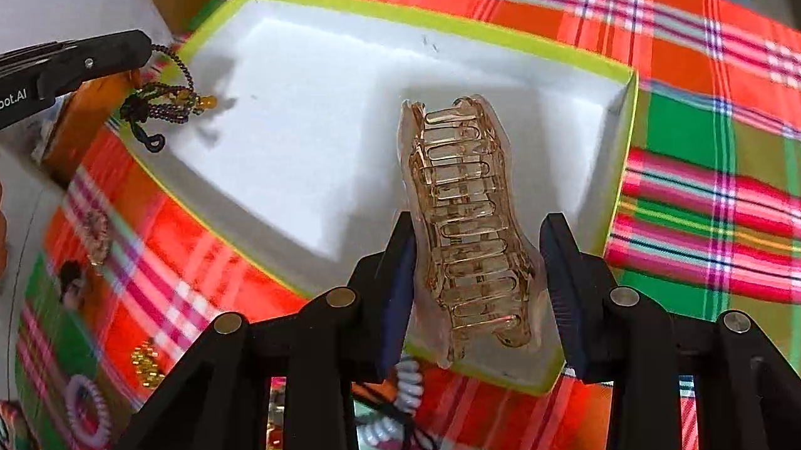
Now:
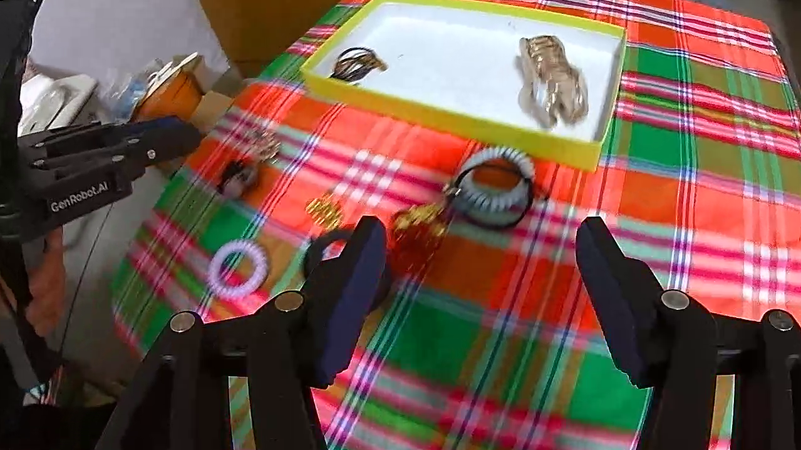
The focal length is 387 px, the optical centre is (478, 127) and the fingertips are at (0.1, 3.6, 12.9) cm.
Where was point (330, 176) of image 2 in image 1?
[151, 313]
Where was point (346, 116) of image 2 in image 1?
[173, 208]
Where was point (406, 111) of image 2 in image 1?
[229, 229]
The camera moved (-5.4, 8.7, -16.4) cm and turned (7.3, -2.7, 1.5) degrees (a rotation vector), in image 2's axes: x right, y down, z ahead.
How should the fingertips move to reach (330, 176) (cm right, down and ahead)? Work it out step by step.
Same point in image 1: (151, 313)
Lens distortion: too large to triangulate
Estimated depth ≈ 29.4 cm
Right of the camera ≈ -12.0 cm
Down from the camera ≈ 3.9 cm
From the fingertips = (right, down, depth) - fingertips = (-12.0, 3.9, 29.4) - (0.1, 3.6, 12.9) = (-12.1, 0.3, 16.5) cm
Would the fingertips close on that exact spot? no
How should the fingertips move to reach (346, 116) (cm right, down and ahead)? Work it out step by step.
Same point in image 1: (173, 208)
Lens distortion: too large to triangulate
Estimated depth ≈ 33.9 cm
Right of the camera ≈ -12.1 cm
Down from the camera ≈ -1.0 cm
From the fingertips = (right, down, depth) - fingertips = (-12.1, -1.0, 33.9) - (0.1, 3.6, 12.9) = (-12.2, -4.6, 21.0) cm
Would the fingertips close on that exact spot? no
